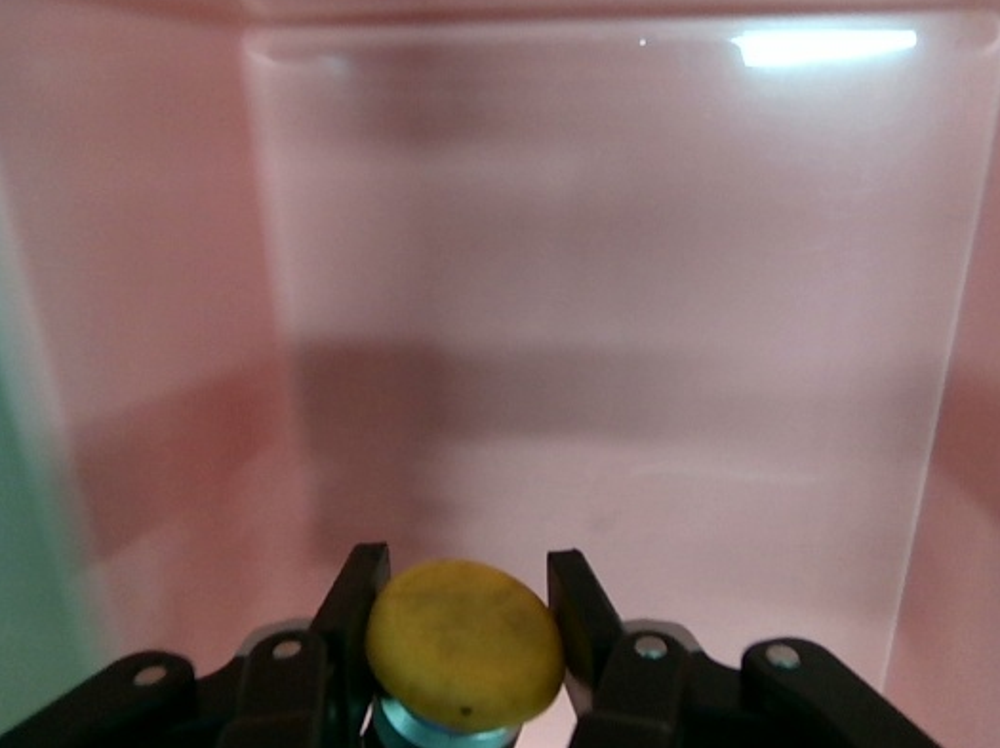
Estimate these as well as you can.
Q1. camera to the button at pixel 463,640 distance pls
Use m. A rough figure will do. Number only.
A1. 0.13

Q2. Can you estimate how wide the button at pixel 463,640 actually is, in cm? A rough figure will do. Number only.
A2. 4

